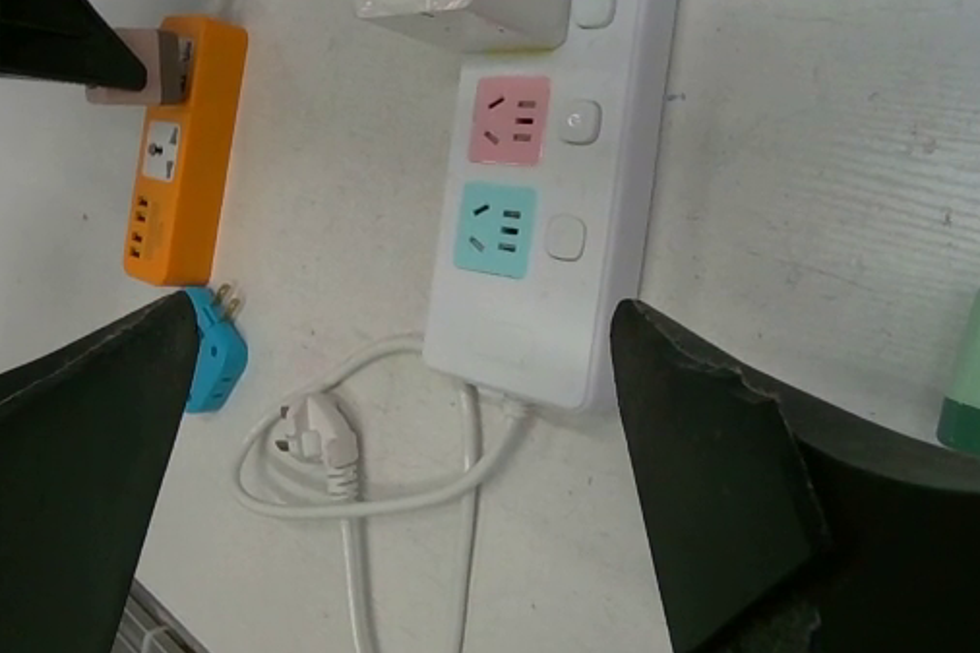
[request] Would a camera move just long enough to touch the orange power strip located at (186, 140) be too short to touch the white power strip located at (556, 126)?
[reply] No
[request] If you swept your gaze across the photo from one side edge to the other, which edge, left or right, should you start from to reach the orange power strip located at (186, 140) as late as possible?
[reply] Right
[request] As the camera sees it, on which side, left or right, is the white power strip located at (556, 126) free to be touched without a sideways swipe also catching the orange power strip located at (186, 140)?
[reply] Right
